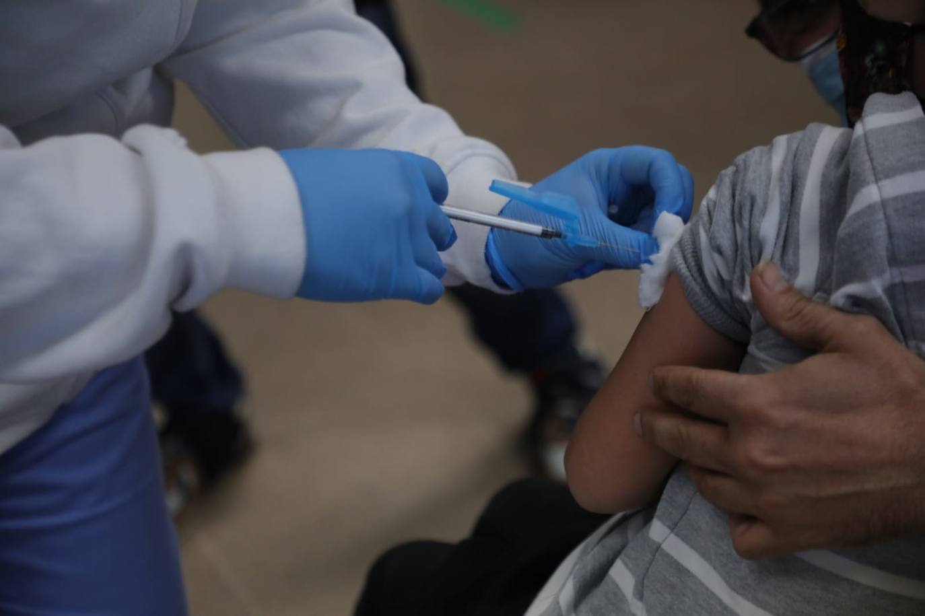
Prompt: Which is the far one, the blue face mask or the blurred shoe seen at (559, 413)?
Response: The blurred shoe.

Prompt: Who's farther from the camera here, the blue needle cap or the surface at (195, 356)?
Response: The surface at (195, 356).

Prompt: Work out how far the blue latex glove seen at (596, 200) is from the syringe seen at (501, 222).
Response: 10.3 cm.

Prompt: Distance from camera to the blue latex glove seen at (596, 200): does it exceed 200 cm? (yes/no)
Response: No.

Prompt: If you measured from the camera, would the syringe or the surface at (251, 341) be closer?
Response: The syringe.

Prompt: distance the blurred shoe seen at (559, 413) and the blue needle cap seen at (551, 208)
Response: 67.6 cm.

Prompt: Say the depth of the surface at (57, 427).
Response: 103.3 cm.

Prompt: Say the depth of the surface at (9, 107).
Response: 100.1 cm.

